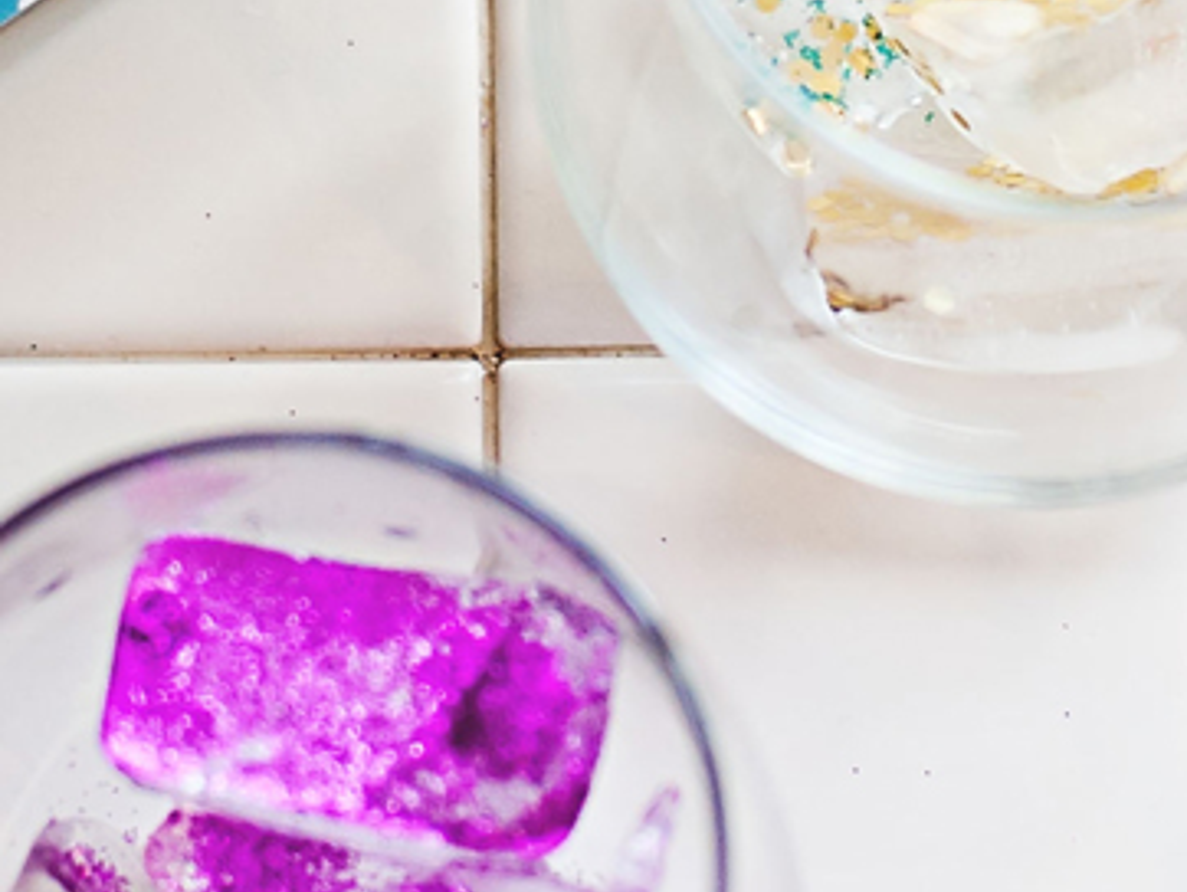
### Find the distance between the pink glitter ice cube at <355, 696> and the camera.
about 15.3 in

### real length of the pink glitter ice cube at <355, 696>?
about 1.7 in

